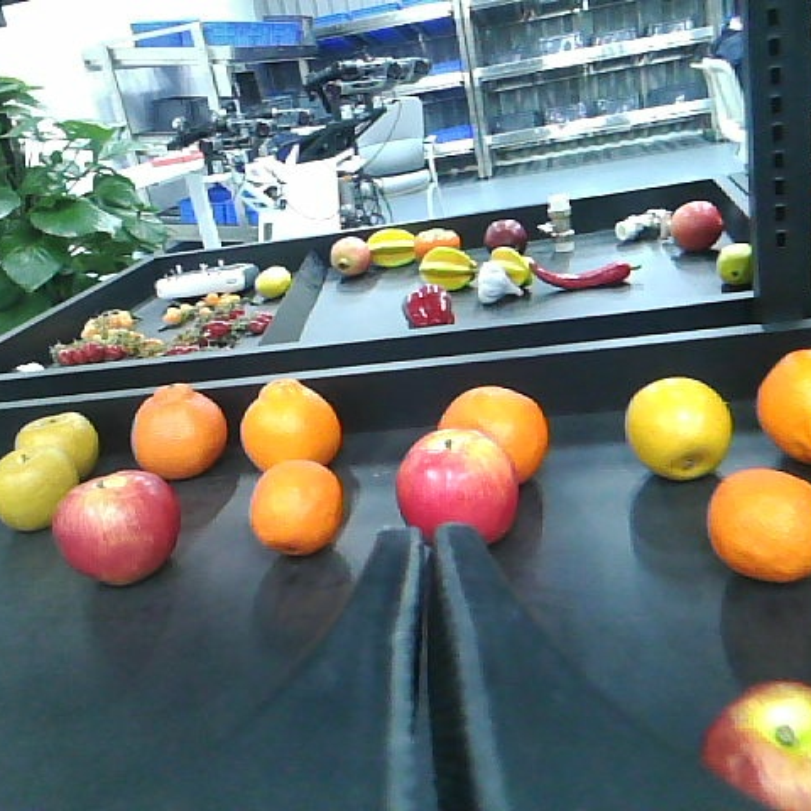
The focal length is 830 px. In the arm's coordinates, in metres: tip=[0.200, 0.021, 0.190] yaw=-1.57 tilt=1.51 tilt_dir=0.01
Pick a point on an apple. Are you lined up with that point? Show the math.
Apple: pixel (789, 744)
Going straight down, the gripper lands: below the picture
Gap right in the picture ≈ 0.125 m
Gap up in the picture ≈ 0.149 m
Picture right, in the arm's axes = (cos(yaw), sin(yaw)) = (cos(-1.57), sin(-1.57)) = (0.001, -1.000)
Picture up, in the arm's axes = (-sin(yaw), cos(yaw)) = (1.000, 0.001)
Move = gap right × picture right + gap up × picture up = 0.125 × (0.001, -1.000) + 0.149 × (1.000, 0.001) = (0.149, -0.125) m
Goal = tip + move = (0.200, 0.021) + (0.149, -0.125) = (0.349, -0.104) m
Distance to move = √(0.149² + (-0.125)²) = 0.194 m
Lined up (within 0.02 m)? 0.194 ≥ 0.02, so no
